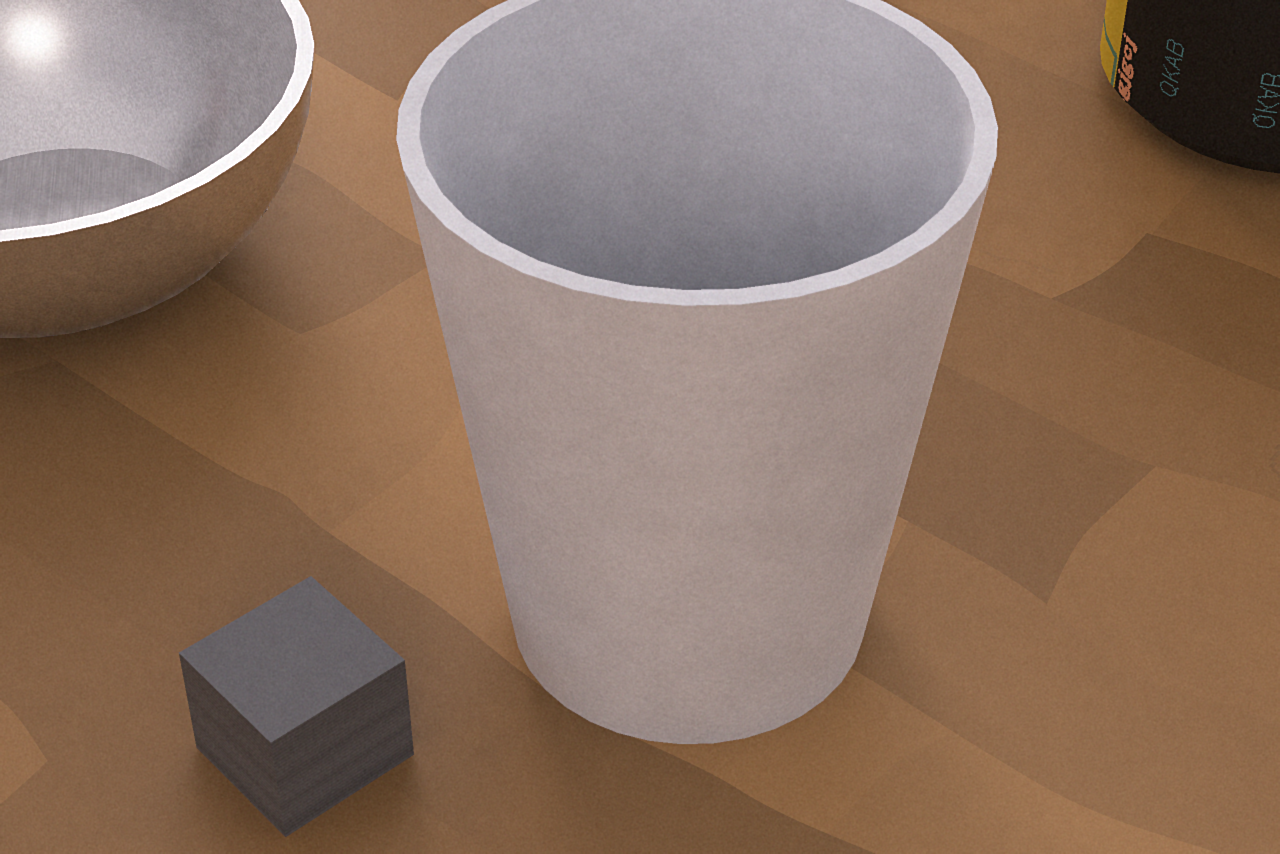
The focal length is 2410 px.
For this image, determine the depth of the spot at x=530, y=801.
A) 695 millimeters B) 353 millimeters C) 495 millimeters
B)
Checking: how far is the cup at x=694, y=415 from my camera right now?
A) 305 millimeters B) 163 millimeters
A)
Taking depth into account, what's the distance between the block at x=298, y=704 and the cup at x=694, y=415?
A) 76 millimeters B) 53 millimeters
A)
